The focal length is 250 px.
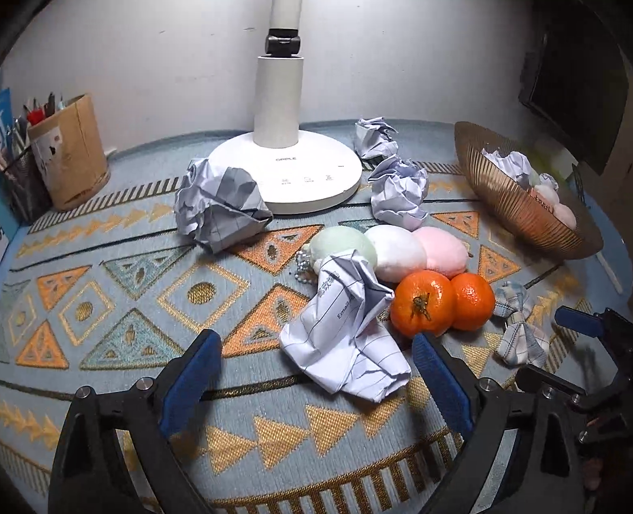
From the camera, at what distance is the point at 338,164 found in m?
0.235

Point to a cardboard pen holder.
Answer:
[71, 150]

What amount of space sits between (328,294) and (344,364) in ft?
0.119

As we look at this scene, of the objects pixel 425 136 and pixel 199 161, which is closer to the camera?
pixel 199 161

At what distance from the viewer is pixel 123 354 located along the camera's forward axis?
0.108 m

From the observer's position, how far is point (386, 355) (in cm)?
11.4

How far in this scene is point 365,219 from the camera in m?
0.209

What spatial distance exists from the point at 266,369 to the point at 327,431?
1.80 inches

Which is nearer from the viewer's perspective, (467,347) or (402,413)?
(402,413)

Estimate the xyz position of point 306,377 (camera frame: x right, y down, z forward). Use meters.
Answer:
(-0.005, 0.063, 0.120)

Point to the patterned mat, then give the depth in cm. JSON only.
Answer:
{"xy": [116, 296], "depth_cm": 13.1}

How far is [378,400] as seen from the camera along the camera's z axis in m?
0.099

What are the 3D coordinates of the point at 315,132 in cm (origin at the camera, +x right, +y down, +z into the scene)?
(-0.1, -16.7, 30.5)

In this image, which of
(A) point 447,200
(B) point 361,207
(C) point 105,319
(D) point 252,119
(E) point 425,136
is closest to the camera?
(C) point 105,319

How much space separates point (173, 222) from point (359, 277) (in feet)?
0.526

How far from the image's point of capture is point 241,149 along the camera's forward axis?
0.238 meters

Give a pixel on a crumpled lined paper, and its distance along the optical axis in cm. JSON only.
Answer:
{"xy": [342, 340], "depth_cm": 11.9}

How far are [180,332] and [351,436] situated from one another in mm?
111

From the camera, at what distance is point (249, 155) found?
230mm

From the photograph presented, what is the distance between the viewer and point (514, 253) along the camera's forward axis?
8.37 inches
